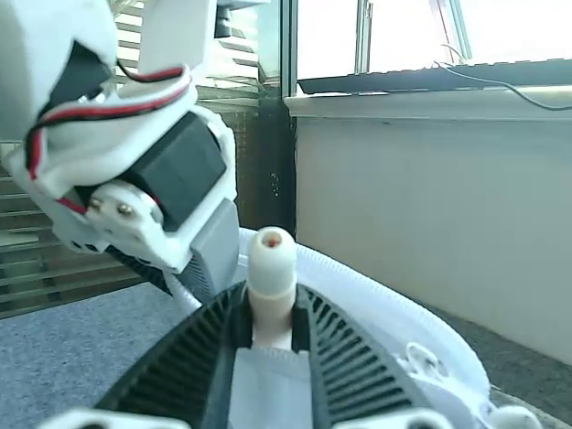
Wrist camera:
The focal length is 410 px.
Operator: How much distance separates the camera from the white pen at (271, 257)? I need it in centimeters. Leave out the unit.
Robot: 11.0
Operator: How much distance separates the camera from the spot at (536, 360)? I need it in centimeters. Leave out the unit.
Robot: 40.4
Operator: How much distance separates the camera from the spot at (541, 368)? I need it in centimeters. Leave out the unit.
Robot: 39.3
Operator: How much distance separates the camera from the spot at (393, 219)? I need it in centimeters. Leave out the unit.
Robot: 56.5
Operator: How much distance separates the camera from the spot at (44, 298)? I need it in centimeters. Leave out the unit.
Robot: 59.5
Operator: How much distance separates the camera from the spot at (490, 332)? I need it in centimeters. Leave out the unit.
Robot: 45.6
